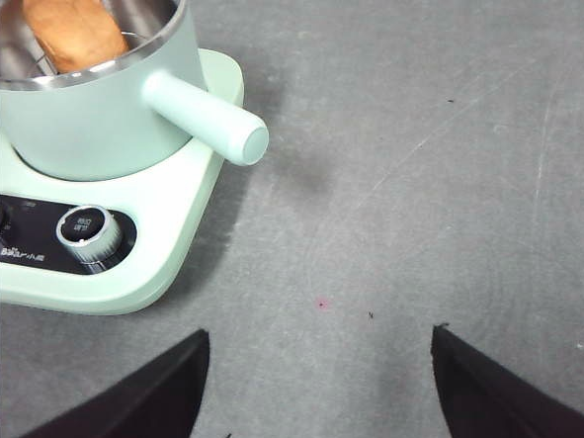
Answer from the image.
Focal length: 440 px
Measured against the claw, the orange-brown potato at (75, 34) lies left.
